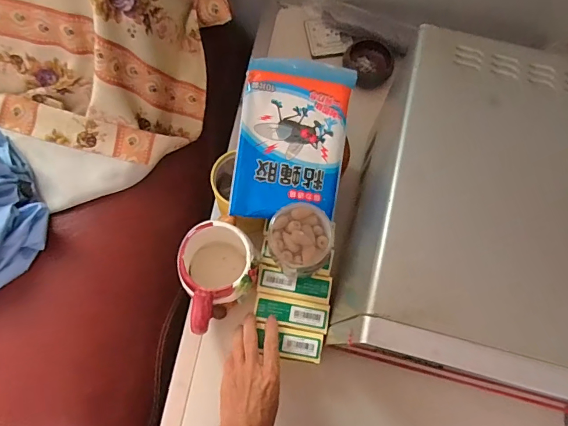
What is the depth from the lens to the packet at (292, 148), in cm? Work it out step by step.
Opposite edges: (289, 59), (270, 218)
Actual span across the view ~ 21.5 cm
Apparent span = sqrt((289 - 270)**2 + (218 - 59)**2) = 160 px
Focal length ~ 410 px
Depth = focal length * actual span / apparent span = 410 * 21.5 / 160 = 55.1 cm
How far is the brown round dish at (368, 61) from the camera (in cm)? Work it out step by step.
Opposite edges: (342, 64), (394, 64)
Actual span across the view ~ 9.4 cm
Apparent span = 394 - 342 = 52 px
Depth = focal length * actual span / apparent span = 410 * 9.4 / 52 = 74.1 cm
